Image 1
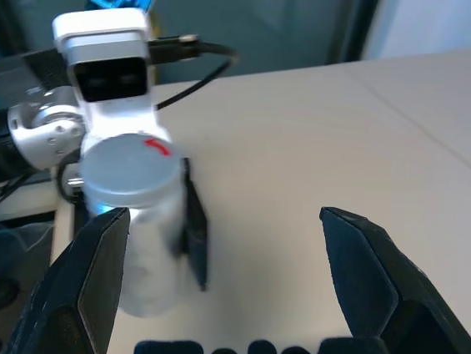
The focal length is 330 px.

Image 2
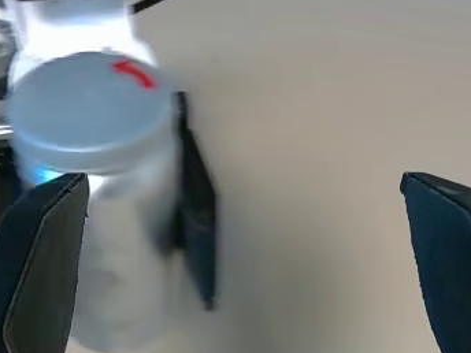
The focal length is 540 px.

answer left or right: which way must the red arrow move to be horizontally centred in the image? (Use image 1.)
right
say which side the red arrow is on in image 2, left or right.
left
